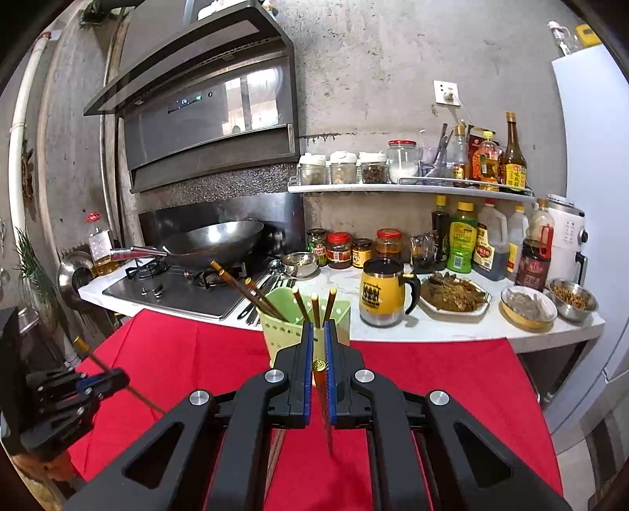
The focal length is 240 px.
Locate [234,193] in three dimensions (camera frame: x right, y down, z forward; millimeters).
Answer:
(-321, -294, 874)

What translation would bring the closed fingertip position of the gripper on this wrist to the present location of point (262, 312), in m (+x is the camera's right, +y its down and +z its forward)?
(-0.088, 0.032, 0.239)

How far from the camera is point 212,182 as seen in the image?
2.878 feet

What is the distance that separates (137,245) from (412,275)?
4.633 ft

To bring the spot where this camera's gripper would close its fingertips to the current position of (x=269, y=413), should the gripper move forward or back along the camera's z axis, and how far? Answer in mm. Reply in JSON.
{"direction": "back", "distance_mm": 64}

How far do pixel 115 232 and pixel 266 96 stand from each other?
112.3 centimetres

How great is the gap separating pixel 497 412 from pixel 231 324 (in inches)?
23.43

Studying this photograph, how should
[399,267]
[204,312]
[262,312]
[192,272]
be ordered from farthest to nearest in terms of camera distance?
[192,272] → [204,312] → [399,267] → [262,312]

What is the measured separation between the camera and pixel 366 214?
806 millimetres

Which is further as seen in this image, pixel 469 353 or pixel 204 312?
pixel 204 312

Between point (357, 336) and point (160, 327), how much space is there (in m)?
0.506

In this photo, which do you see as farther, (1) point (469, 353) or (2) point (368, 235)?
(2) point (368, 235)

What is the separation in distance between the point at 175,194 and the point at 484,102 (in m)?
1.307

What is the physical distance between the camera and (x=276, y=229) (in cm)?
89.6

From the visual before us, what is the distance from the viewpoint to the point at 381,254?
0.769m

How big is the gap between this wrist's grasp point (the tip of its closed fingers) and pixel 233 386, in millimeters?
336

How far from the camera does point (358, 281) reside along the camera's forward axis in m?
0.738

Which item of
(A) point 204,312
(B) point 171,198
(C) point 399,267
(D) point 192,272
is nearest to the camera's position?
(C) point 399,267

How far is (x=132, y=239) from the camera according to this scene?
111.8 cm

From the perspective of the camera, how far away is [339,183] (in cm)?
69.2

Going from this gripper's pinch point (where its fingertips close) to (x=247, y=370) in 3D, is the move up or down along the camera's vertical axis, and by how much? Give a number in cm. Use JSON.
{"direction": "down", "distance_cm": 15.6}

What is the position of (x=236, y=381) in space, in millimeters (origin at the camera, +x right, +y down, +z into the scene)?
(-146, 204, 387)

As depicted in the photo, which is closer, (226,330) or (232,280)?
(232,280)

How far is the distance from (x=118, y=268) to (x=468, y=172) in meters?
1.651

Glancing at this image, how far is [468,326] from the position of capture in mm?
476

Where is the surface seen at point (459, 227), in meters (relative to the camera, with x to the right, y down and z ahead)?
(0.462, -0.133, 0.685)

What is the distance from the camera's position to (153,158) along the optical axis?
81.9 cm
